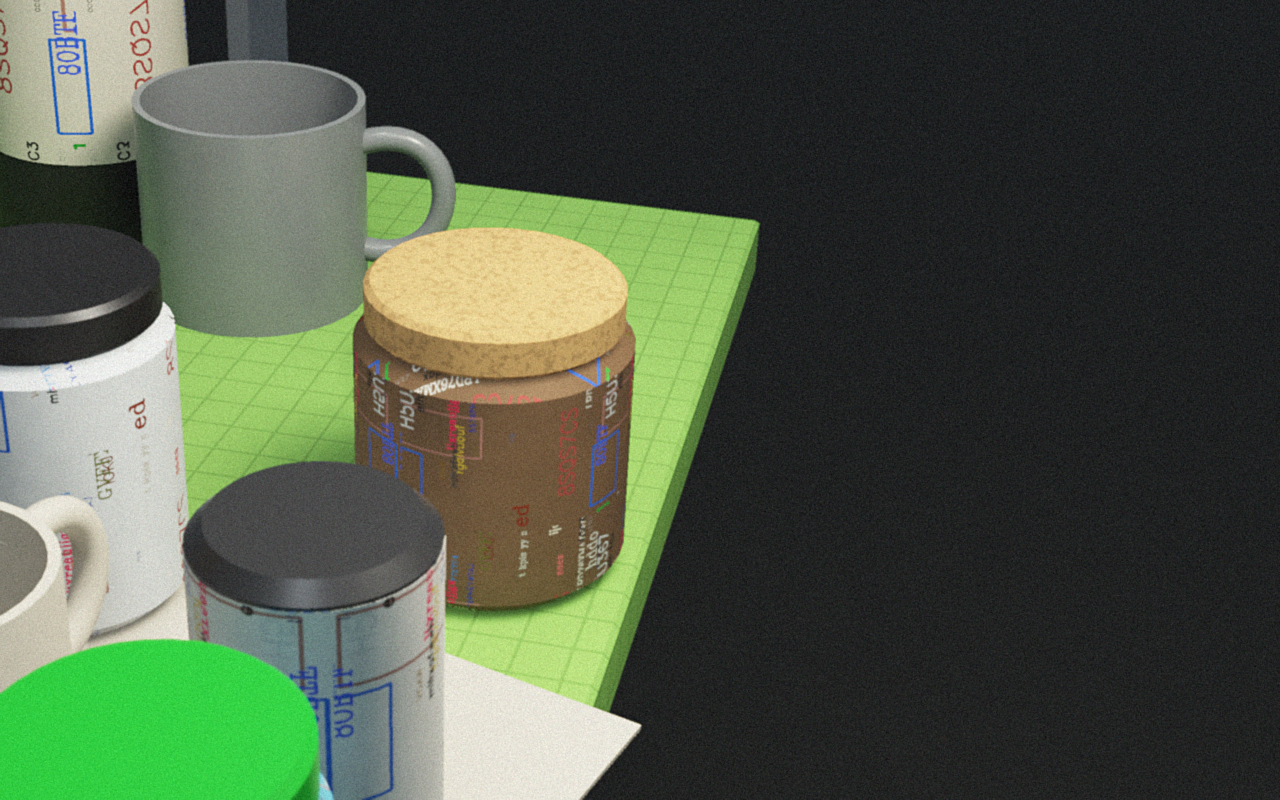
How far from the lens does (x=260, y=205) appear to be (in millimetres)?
716

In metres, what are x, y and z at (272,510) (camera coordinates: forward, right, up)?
(0.380, -0.075, -0.023)

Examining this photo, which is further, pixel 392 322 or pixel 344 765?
pixel 392 322

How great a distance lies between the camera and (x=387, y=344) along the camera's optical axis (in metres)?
0.554

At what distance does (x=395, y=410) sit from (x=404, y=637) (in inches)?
7.50

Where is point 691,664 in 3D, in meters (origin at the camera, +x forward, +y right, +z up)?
(1.995, 0.055, -0.284)

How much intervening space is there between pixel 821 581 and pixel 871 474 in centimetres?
26.3

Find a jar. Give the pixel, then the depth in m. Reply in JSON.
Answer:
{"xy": [501, 405], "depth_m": 0.544}

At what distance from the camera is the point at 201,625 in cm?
37.1

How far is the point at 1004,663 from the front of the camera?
202.8 centimetres

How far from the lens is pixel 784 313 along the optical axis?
2.770 meters

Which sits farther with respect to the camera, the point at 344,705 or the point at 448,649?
the point at 448,649

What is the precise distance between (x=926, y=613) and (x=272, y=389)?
149.3 cm

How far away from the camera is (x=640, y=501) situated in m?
0.649

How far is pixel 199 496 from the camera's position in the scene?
63.6cm

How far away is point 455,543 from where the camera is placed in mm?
568

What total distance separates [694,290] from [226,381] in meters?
0.208

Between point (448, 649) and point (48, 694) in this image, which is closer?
point (48, 694)
